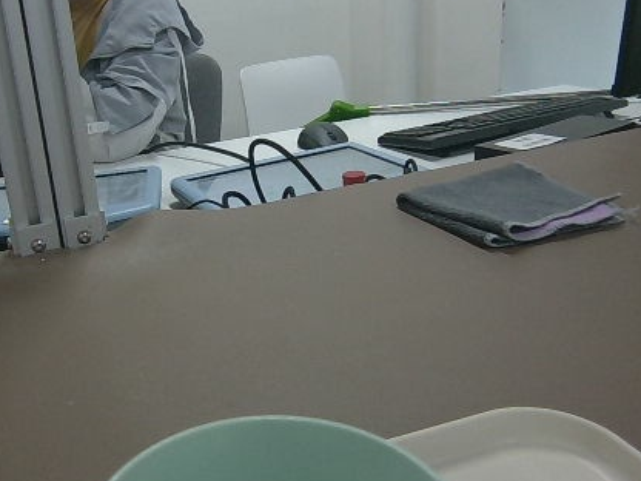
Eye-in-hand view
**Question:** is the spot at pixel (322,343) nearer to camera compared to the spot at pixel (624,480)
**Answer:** Nope

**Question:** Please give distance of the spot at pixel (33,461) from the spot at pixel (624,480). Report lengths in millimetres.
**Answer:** Taking depth into account, the spot at pixel (33,461) and the spot at pixel (624,480) are 231mm apart.

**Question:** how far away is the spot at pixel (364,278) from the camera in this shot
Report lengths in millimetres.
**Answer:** The camera sees the spot at pixel (364,278) at a depth of 456mm.

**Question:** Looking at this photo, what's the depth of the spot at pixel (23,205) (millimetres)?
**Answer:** The spot at pixel (23,205) appears at a camera distance of 499mm.

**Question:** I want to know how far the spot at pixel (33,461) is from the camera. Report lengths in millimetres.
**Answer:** The distance from the camera to the spot at pixel (33,461) comes out to 292mm.

